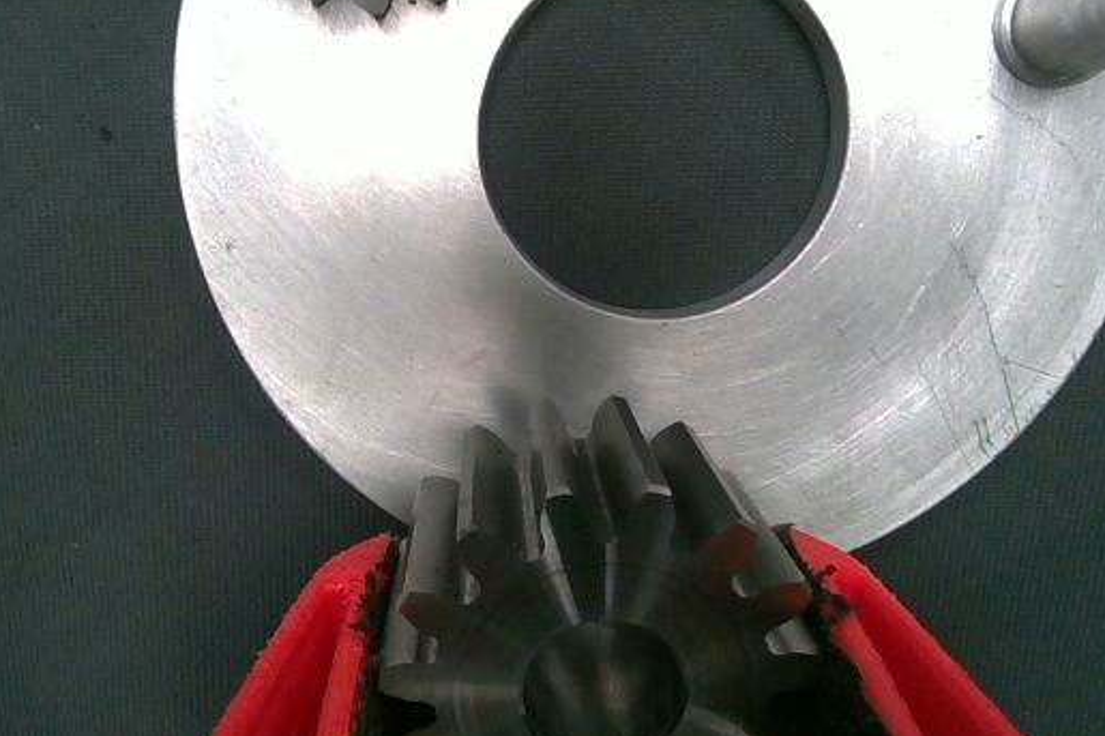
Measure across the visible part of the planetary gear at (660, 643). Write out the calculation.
Actual size ≈ 4.0 cm
Edge pixels: (390, 599), (814, 669)
Size in pixels = √((814 - 390)² + (669 - 599)²) = 430 px
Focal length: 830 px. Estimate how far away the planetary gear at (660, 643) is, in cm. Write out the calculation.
Distance from the camera = focal length × actual size / size in pixels = 830 × 4.0 / 430 = 7.7 cm
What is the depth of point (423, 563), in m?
0.079
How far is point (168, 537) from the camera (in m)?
0.137
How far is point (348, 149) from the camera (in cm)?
11.7
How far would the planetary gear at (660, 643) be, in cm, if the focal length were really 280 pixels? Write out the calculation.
Distance from the camera = focal length × actual size / size in pixels = 280 × 4.0 / 430 = 2.6 cm
